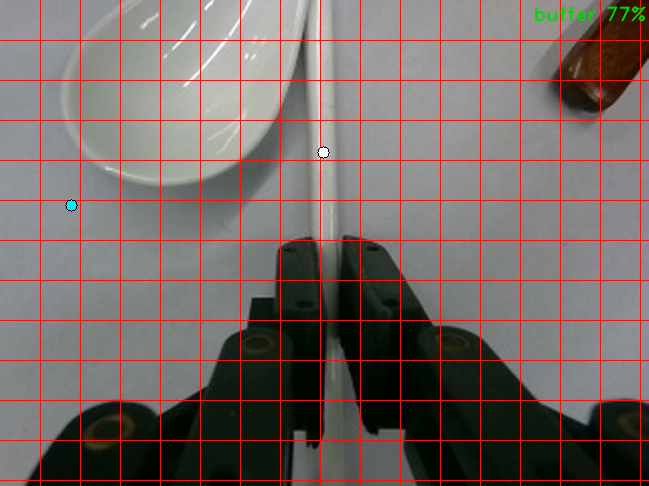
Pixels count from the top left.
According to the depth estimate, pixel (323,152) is 11 centimeters from the camera.
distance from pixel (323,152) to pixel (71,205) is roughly 6 centimeters
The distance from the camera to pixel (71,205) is 10 centimeters.
